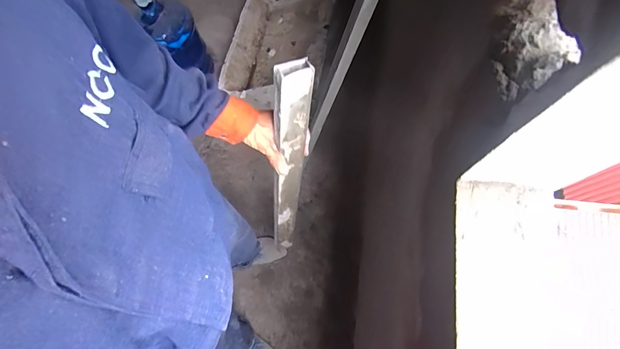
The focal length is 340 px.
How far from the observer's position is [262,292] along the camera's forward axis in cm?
129.2

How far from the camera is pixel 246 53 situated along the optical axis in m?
1.536

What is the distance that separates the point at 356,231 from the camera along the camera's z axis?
1332mm

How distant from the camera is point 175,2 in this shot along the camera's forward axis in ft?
4.090

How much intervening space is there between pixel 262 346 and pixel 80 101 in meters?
1.156

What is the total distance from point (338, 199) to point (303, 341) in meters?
0.541

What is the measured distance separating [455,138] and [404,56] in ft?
1.018

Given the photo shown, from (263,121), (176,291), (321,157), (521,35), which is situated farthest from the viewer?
(321,157)

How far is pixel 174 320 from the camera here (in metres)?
0.285

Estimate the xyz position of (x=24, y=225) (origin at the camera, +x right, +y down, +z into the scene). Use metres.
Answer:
(-0.123, 0.022, 0.148)

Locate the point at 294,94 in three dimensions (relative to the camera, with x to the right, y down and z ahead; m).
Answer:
(-0.022, -0.112, 0.479)

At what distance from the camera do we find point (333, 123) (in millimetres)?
1387

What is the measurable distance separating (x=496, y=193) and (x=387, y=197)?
900 mm

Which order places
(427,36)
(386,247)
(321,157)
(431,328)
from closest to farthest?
(427,36)
(431,328)
(386,247)
(321,157)

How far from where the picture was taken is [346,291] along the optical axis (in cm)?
128.0

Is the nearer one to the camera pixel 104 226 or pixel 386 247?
pixel 104 226

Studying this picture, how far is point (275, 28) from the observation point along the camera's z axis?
5.234 feet

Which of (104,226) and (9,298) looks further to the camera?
(104,226)

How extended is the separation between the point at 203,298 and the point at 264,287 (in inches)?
40.69

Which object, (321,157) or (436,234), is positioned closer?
(436,234)

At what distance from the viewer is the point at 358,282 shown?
1.287 m

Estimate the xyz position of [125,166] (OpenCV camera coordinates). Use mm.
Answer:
(-127, -5, 234)

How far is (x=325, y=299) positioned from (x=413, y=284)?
0.324 meters
